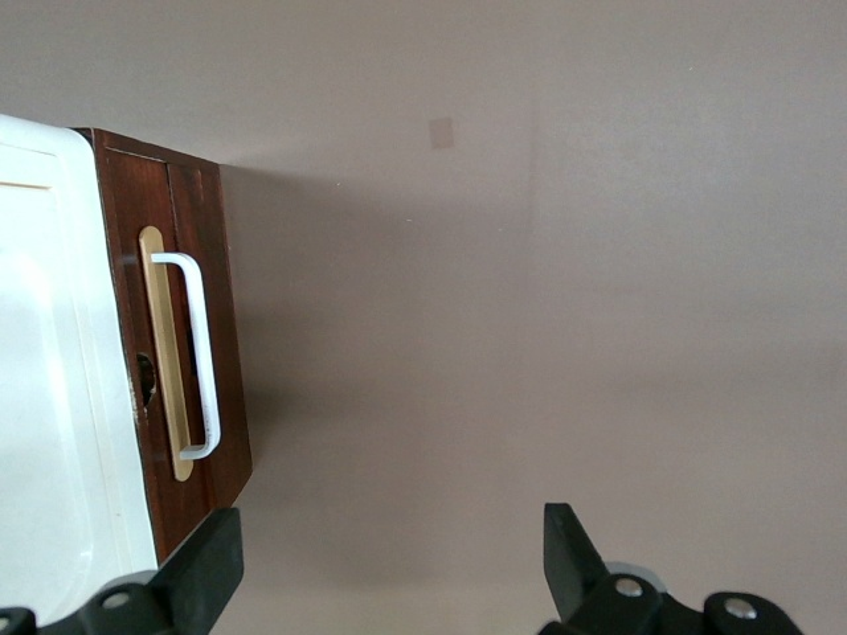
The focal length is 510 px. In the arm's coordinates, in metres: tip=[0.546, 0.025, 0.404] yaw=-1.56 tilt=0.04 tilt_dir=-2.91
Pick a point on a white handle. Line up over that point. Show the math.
White handle: at (183, 261)
Going straight down, the gripper lands at: (410, 299)
Gap right in the image ≈ -0.169 m
Gap up in the image ≈ 0.057 m
Image right, in the arm's axes = (cos(yaw), sin(yaw)) = (cos(-1.56), sin(-1.56)) = (0.011, -1.000)
Image up, in the arm's axes = (-sin(yaw), cos(yaw)) = (1.000, 0.011)
Move = gap right × image right + gap up × image up = -0.169 × (0.011, -1.000) + 0.057 × (1.000, 0.011) = (0.055, 0.170) m
Target = tip + move = (0.546, 0.025) + (0.055, 0.170) = (0.601, 0.195) m
Length of the move = √(0.055² + 0.170²) = 0.179 m
Already lined up (within 0.02 m)? 0.179 ≥ 0.02, so no
